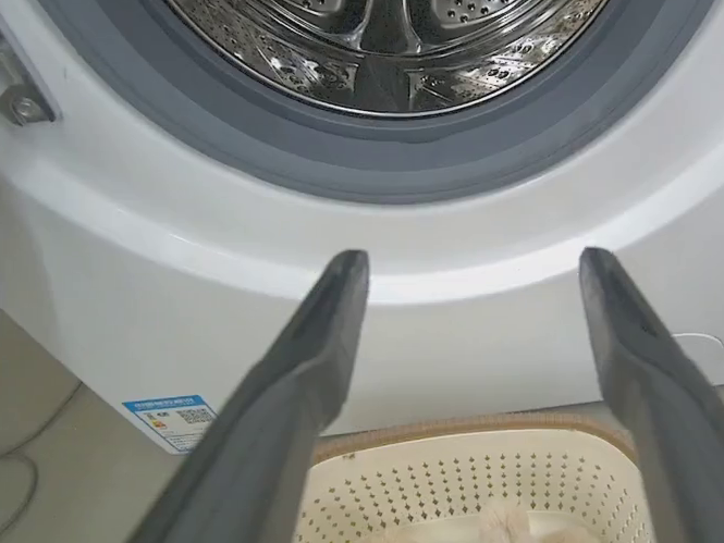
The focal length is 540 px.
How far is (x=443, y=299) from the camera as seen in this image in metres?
0.393

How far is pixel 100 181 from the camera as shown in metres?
0.355

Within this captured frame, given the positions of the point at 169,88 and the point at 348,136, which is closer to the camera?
the point at 169,88

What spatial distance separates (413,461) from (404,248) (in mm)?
181

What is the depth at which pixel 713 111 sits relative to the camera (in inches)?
11.03

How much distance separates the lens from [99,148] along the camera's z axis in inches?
13.26

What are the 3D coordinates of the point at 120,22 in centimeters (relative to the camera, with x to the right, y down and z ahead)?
(-12.0, -12.5, 28.7)

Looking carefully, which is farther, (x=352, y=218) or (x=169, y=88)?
(x=352, y=218)

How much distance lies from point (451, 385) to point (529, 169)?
240 millimetres

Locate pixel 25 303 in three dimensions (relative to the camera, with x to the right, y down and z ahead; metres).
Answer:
(-0.224, 0.020, 0.416)

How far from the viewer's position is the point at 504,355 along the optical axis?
0.448m

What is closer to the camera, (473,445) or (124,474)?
(473,445)

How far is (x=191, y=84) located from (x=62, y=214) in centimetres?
10.9

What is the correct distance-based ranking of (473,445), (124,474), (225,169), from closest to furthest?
(225,169) → (473,445) → (124,474)

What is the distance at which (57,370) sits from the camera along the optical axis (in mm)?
762

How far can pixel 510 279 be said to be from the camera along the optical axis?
380 millimetres

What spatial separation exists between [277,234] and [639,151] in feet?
0.812

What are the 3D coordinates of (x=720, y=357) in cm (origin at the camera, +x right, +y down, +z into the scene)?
(33.4, 8.5, 45.0)

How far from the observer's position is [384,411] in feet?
1.725

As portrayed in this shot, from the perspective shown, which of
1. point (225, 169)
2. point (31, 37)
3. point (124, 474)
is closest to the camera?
point (31, 37)

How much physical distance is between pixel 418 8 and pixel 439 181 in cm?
32.9

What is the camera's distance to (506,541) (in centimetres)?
35.9

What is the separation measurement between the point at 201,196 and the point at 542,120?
0.718 ft
